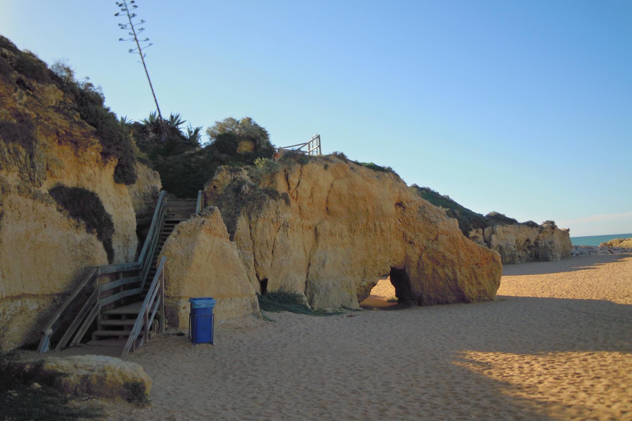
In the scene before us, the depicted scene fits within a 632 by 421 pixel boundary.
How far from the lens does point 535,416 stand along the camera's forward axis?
6121 mm

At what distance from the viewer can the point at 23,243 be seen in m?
8.55

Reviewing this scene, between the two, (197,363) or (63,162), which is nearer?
(197,363)

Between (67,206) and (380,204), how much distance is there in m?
12.3

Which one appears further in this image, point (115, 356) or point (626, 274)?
point (626, 274)

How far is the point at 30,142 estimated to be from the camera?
361 inches

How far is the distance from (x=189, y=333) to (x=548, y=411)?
7524 millimetres

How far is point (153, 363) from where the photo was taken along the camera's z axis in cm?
818

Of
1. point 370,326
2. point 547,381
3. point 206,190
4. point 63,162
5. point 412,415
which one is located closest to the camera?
point 412,415

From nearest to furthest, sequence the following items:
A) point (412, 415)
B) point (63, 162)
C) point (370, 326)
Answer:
point (412, 415)
point (63, 162)
point (370, 326)

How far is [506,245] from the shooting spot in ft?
140

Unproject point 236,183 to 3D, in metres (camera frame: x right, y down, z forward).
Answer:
(-3.04, -1.02, 15.82)

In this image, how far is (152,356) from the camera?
8.58m

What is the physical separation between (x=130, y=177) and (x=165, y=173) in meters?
6.14

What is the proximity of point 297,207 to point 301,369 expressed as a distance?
9.15 metres

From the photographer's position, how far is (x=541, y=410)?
6359 millimetres

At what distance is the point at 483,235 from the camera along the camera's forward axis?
4231 centimetres

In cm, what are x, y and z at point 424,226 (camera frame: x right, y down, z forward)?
(493, 71, 1881)

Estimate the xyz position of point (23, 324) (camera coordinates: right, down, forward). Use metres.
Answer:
(-5.89, 2.29, 8.30)

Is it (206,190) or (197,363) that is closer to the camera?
(197,363)

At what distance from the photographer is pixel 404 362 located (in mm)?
8992

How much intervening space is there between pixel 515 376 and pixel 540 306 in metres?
10.5

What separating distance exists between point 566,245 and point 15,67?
53.7m
